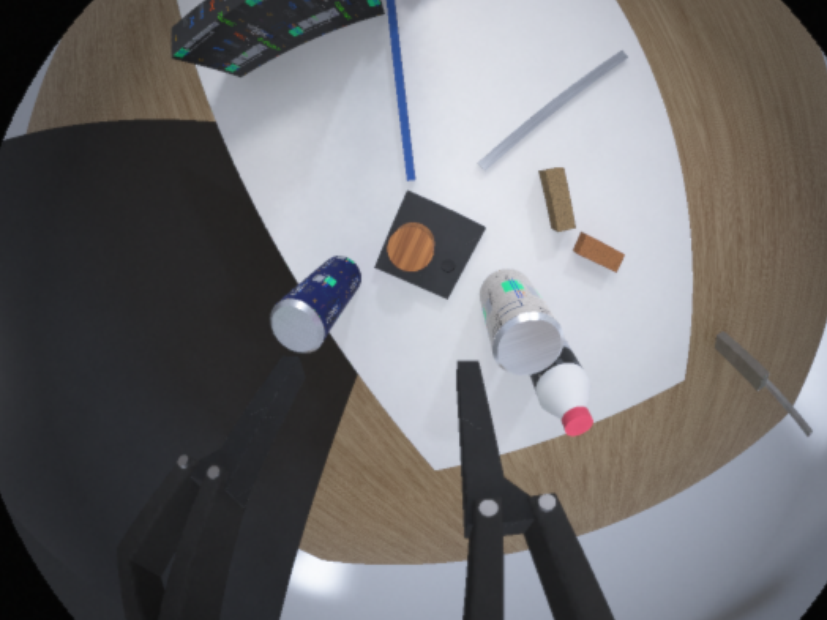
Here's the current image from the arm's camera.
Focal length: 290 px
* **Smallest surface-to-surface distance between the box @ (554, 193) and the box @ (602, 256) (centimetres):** 1.9 cm
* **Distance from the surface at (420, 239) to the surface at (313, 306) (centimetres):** 12.4 cm
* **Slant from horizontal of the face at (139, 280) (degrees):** 90 deg
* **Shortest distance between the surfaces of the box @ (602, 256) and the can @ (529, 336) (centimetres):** 6.5 cm
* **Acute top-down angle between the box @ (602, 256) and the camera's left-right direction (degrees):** 15 deg
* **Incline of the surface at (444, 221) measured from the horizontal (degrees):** 0 deg
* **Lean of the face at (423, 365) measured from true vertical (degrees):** 90 deg
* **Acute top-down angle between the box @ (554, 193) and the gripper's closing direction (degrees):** 72 deg
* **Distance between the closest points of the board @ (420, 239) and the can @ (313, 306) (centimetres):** 2.0 cm
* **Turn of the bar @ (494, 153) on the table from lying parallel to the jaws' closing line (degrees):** 45 deg
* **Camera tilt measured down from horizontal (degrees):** 63 deg
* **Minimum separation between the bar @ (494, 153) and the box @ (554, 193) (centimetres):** 3.8 cm
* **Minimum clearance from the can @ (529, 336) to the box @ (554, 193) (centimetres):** 6.3 cm
